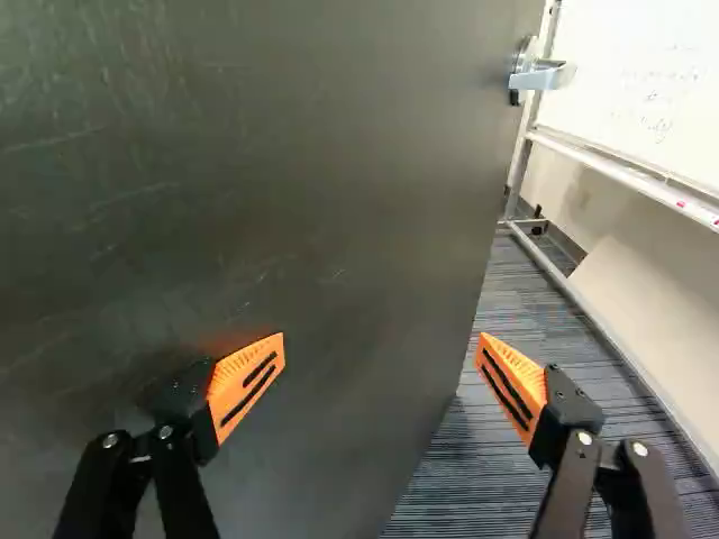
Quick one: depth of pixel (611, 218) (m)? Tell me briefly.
Pixel (611, 218) has a depth from the camera of 1.33 meters.
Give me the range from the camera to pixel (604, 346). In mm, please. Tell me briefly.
Pixel (604, 346) is at a depth of 1156 millimeters.
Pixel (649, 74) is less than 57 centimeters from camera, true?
No
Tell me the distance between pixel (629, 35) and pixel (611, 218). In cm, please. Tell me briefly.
The Euclidean distance from pixel (629, 35) to pixel (611, 218) measures 77 centimeters.
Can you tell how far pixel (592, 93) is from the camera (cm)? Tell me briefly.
Relative to the camera, pixel (592, 93) sits at a depth of 106 centimeters.
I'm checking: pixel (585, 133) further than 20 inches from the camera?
Yes
